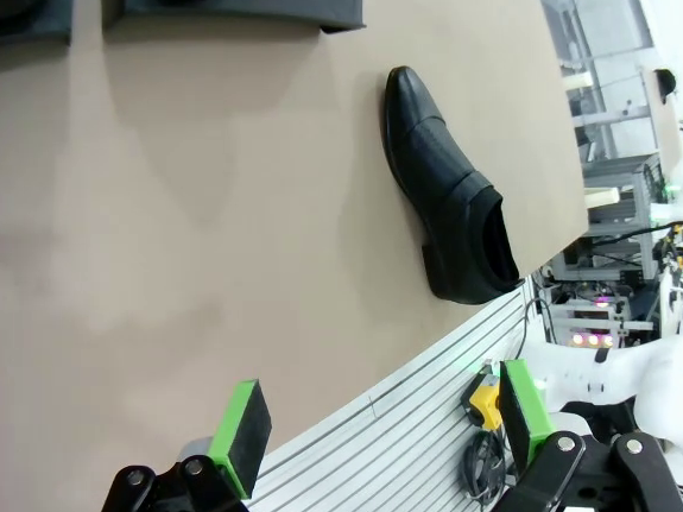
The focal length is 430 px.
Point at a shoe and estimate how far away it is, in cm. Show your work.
Position in the image: (472, 270)
Endpoints: (406, 67), (486, 301)
Size in pixels = √((486 − 406)² + (301 − 67)²) = 247 px
Physical size ≈ 26.6 cm
Distance from the camera = focal length × physical size ÷ size in pixels = 430 × 26.6 ÷ 247 = 46.3 cm
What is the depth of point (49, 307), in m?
0.234
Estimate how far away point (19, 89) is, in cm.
21.0
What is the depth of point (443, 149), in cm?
43.8
